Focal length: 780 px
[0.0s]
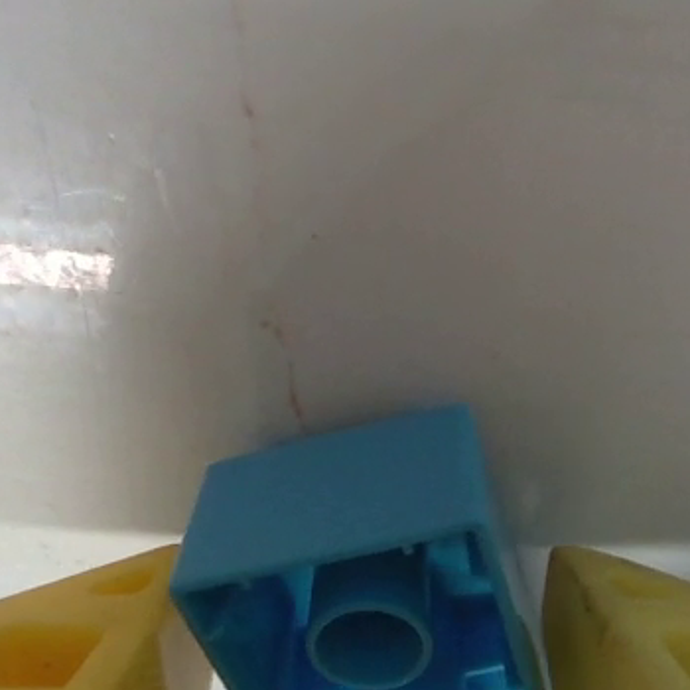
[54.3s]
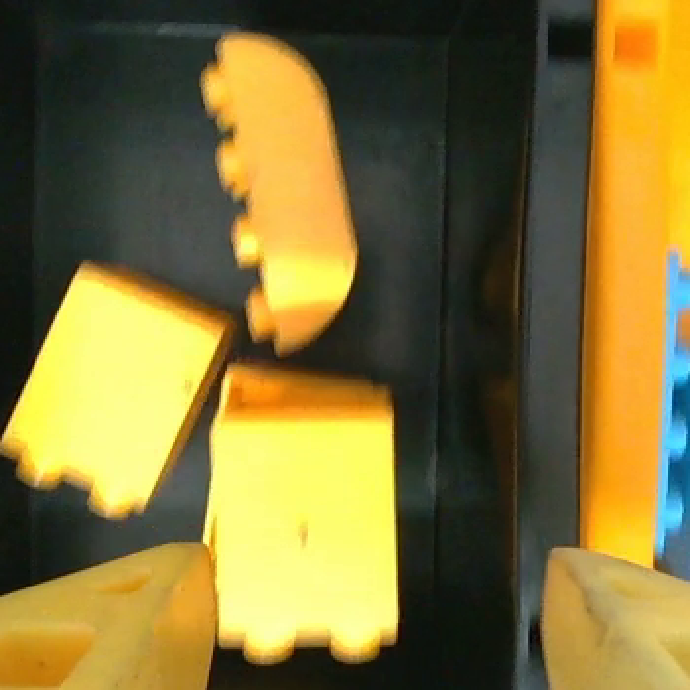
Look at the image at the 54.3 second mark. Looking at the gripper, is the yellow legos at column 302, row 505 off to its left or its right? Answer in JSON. {"value": "left"}
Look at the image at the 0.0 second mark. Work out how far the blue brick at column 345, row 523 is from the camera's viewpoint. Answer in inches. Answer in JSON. {"value_in": 2.9}
